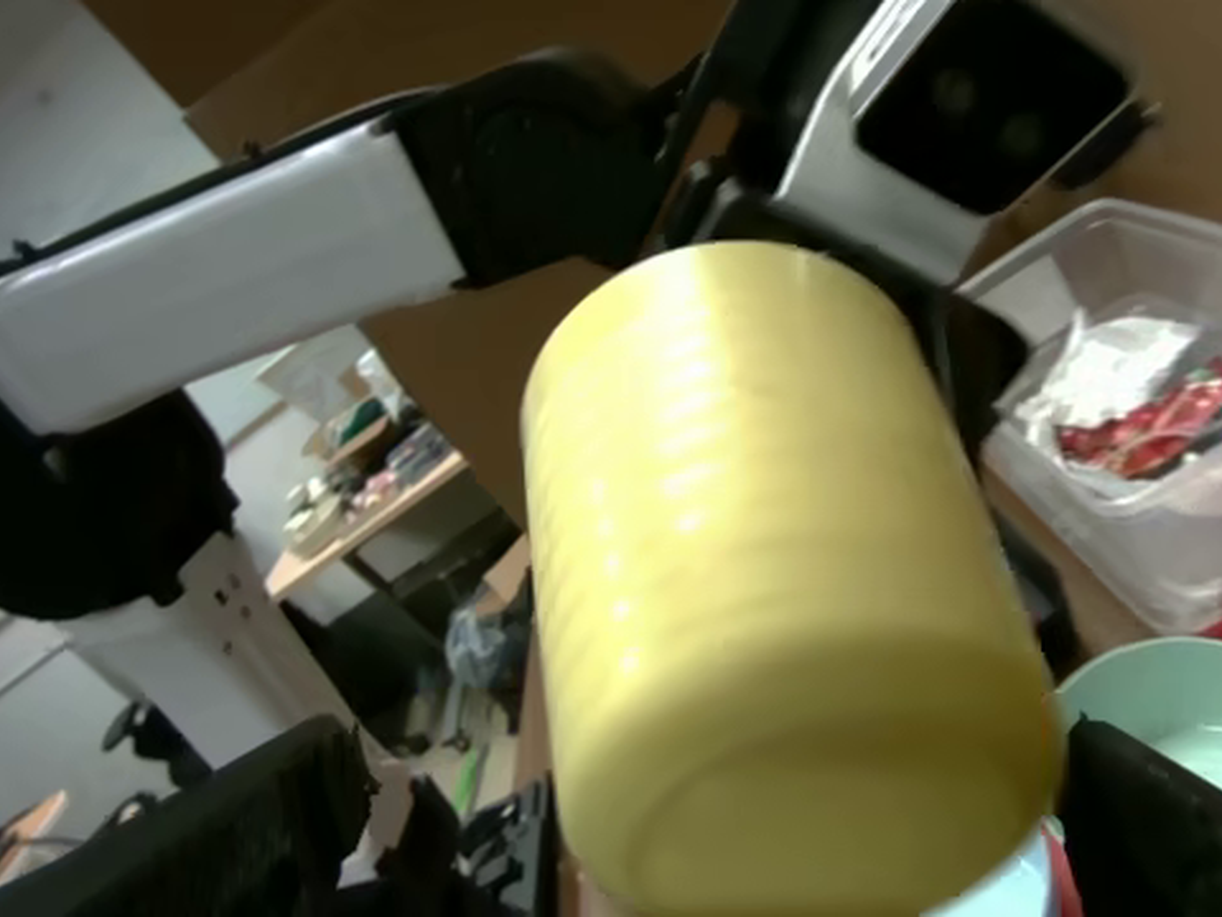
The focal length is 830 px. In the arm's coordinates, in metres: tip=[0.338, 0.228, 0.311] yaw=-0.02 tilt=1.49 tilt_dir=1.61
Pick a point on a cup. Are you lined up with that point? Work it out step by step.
Cup: at (777, 587)
Going straight down, the gripper lands at: (705, 758)
Error right in the picture: about 0.021 m
Error up in the picture: about -0.004 m
Picture right, in the arm's axes = (cos(yaw), sin(yaw)) = (cos(-0.02), sin(-0.02)) = (1.000, -0.020)
Picture up, in the arm's axes = (-sin(yaw), cos(yaw)) = (0.020, 1.000)
Move = error right * picture right + error up * picture up = 0.021 * (1.000, -0.020) + (-0.004) * (0.020, 1.000) = (0.021, -0.004) m
New position = tip + move = (0.338, 0.228) + (0.021, -0.004) = (0.359, 0.224) m
Length of the move = sqrt(0.021^2 + (-0.004)^2) = 0.021 m
Lined up (within 0.02 m)? 0.021 >= 0.02, so no
